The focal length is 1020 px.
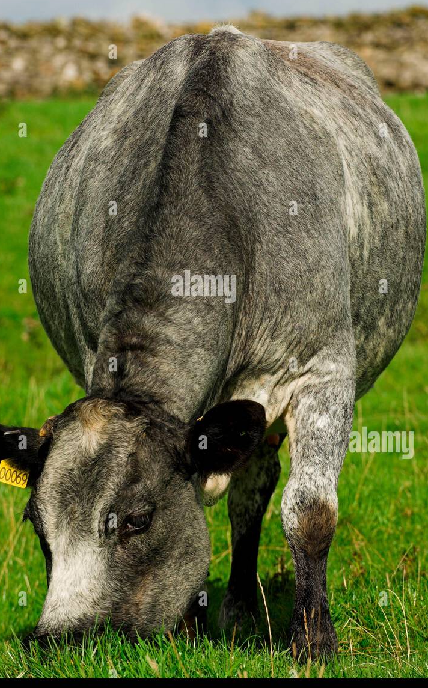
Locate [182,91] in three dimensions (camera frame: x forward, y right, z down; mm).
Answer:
(5082, -158, -1265)

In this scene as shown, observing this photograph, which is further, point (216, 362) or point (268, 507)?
point (268, 507)

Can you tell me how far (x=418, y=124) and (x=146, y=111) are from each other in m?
16.1

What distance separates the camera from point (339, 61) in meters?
7.19

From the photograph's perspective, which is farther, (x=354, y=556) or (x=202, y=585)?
(x=354, y=556)

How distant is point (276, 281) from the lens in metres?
4.80

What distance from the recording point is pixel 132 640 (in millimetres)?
4146

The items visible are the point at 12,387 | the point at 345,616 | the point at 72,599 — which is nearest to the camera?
the point at 72,599

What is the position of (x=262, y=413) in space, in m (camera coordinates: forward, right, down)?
(4.27, 0.20, 0.29)

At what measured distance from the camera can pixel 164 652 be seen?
4204mm

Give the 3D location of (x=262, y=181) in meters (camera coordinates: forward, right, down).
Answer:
(4.90, 0.23, -0.78)

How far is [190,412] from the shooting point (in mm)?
4369

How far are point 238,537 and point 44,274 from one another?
2.14m

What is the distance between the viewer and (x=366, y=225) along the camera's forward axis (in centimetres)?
584

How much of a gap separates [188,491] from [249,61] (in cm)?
235

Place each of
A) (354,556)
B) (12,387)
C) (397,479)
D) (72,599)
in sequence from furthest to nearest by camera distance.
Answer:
(12,387) > (397,479) > (354,556) > (72,599)

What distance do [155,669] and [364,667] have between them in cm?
103

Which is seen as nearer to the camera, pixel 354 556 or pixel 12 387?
pixel 354 556

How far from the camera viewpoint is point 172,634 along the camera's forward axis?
437cm

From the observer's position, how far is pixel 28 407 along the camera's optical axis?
9153 millimetres

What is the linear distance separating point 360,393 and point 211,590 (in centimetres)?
167

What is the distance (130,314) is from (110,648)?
137cm

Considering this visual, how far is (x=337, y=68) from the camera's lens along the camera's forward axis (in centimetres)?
690
